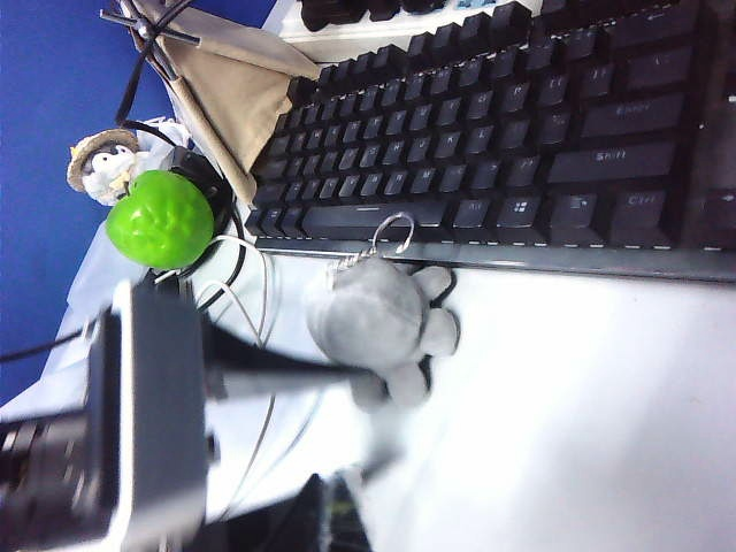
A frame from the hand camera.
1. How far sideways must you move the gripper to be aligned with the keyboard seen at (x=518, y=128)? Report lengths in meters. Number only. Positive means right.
0.069
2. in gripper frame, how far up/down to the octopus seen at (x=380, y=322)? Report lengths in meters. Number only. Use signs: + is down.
0.060
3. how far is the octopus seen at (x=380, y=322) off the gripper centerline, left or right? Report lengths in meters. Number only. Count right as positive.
0.009
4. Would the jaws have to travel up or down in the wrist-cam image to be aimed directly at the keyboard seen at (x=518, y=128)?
up
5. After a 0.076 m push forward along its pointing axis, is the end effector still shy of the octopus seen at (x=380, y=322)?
Yes
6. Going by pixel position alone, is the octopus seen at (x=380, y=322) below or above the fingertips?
Above
